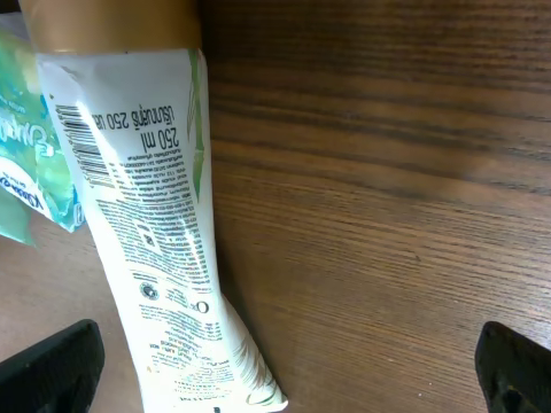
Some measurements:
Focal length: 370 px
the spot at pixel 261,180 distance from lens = 0.142 metres
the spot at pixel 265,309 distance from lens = 0.173 metres
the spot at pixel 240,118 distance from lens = 0.134 metres
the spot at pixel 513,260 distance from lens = 0.115 metres
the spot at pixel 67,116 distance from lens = 0.102 metres
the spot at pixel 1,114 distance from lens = 0.140 metres
